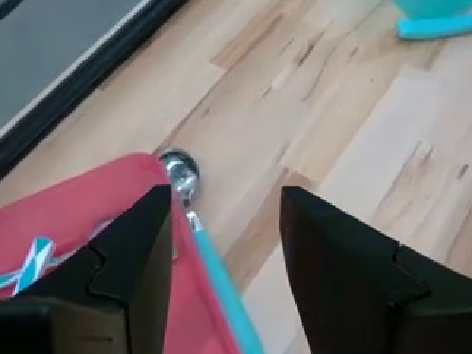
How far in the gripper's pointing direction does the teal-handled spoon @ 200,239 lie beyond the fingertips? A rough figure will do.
20 cm
